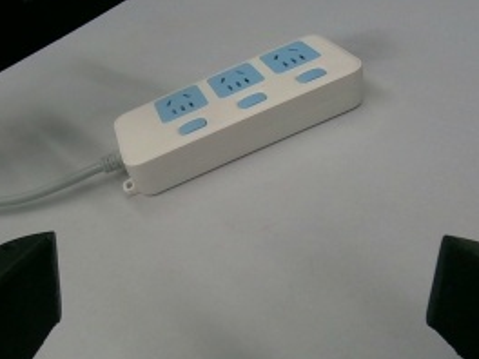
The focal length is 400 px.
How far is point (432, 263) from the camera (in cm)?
17.8
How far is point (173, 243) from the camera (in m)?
0.23
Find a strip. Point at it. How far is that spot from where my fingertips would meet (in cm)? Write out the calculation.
Where the fingertips would meet: pixel (233, 238), depth ≈ 11.2 cm
Strip: pixel (240, 111), depth ≈ 25.1 cm
Ahead = object depth − fingertip depth = 25.1 − 11.2 = 13.9 cm
Right of the fingertips ≈ 1.5 cm
Down from the fingertips ≈ -7.3 cm
Straight-line distance = √(ahead² + right² + down²) = √(13.9² + 1.5² + (-7.3)²) = 15.8 cm
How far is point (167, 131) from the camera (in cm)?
26.0
